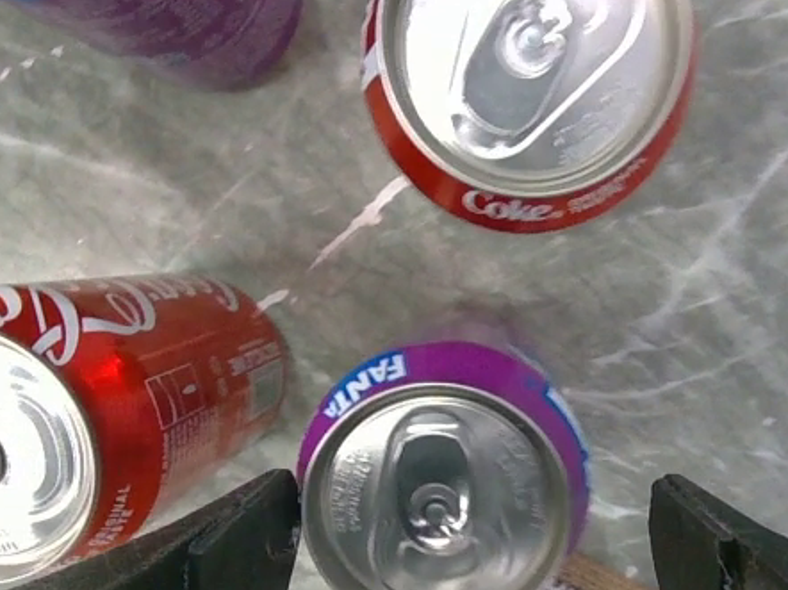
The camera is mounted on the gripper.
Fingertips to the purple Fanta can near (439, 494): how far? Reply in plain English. From the fingertips, the distance to the purple Fanta can near (439, 494) comes to 1.4 cm.
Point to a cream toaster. I can't see the cream toaster here.
